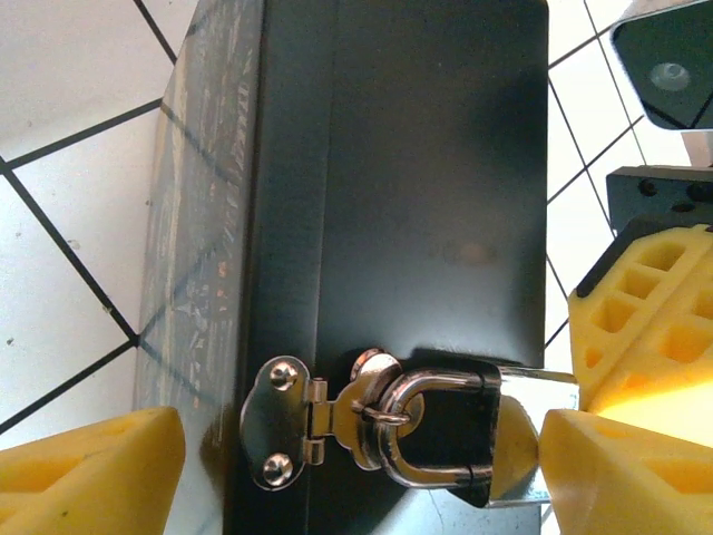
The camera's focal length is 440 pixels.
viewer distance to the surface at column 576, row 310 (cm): 13.4
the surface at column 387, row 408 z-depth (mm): 87
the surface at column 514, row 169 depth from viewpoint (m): 0.115
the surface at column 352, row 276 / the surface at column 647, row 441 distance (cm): 5.9
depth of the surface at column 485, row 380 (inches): 3.7
